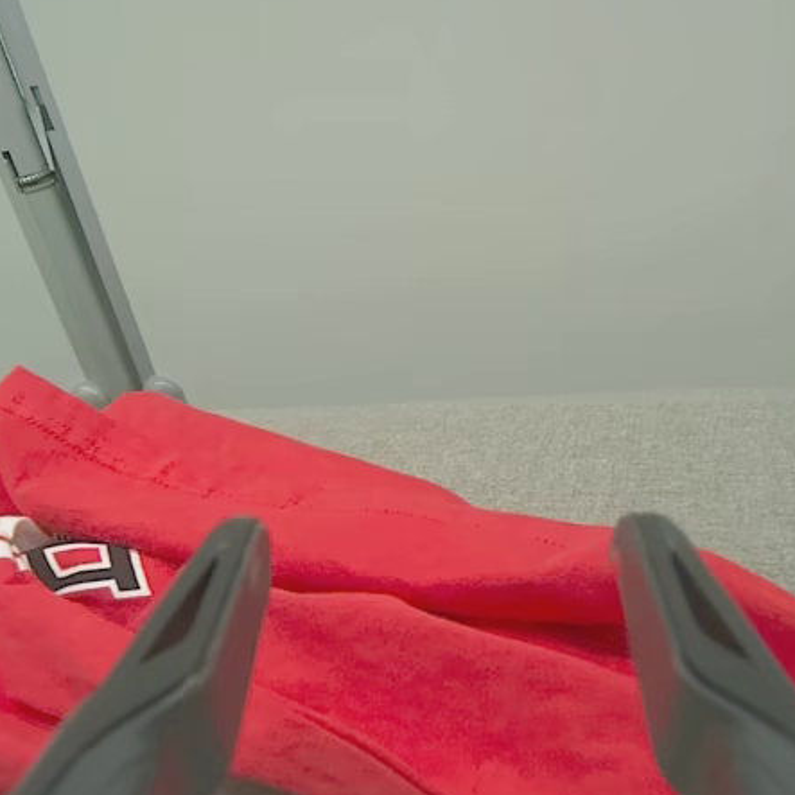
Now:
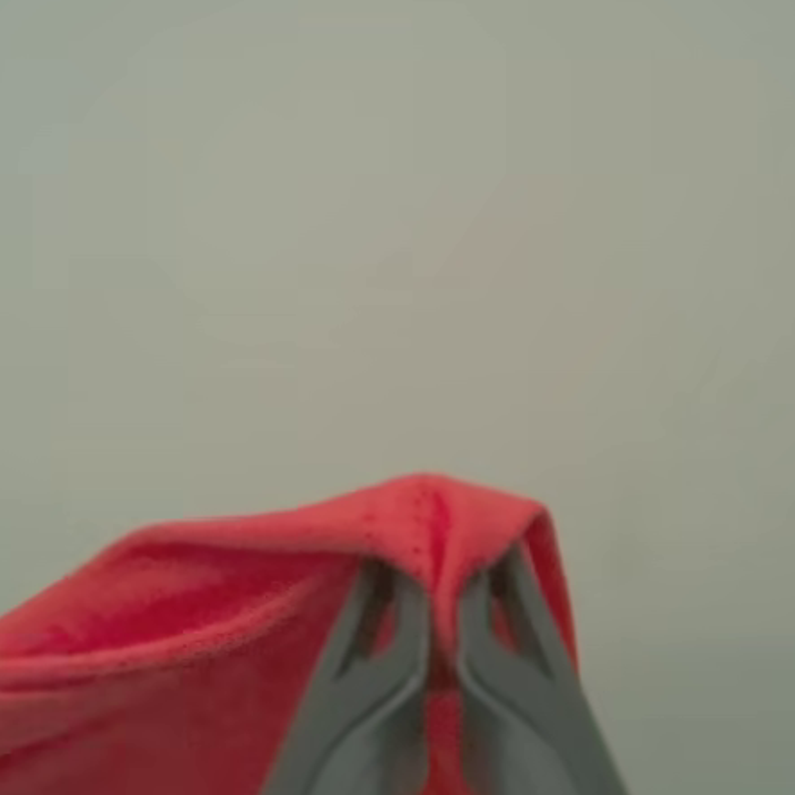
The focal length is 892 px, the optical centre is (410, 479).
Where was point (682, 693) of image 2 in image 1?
out of view
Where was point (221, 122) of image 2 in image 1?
out of view
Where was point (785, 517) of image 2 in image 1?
out of view
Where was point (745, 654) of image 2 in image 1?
out of view
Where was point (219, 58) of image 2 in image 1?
out of view
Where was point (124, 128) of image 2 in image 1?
out of view
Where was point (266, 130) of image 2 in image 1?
out of view
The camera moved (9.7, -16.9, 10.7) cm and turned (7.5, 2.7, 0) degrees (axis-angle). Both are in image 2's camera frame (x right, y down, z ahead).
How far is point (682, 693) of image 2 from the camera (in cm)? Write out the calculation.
Match in image 1: out of view, so can't triangulate
Depth by eye: about 53.5 cm
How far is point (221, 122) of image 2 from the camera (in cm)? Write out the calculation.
Match in image 1: out of view, so can't triangulate
Depth by eye: about 44.2 cm
